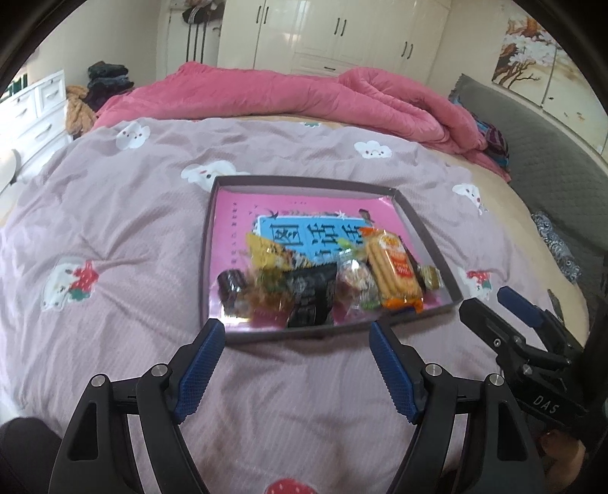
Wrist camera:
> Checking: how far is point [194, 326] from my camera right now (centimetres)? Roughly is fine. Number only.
20
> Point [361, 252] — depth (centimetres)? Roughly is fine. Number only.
25
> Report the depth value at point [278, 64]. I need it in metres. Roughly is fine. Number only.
1.84
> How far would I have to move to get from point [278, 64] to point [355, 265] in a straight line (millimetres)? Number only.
2653
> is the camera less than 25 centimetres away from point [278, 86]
No.
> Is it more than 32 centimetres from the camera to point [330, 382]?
No.
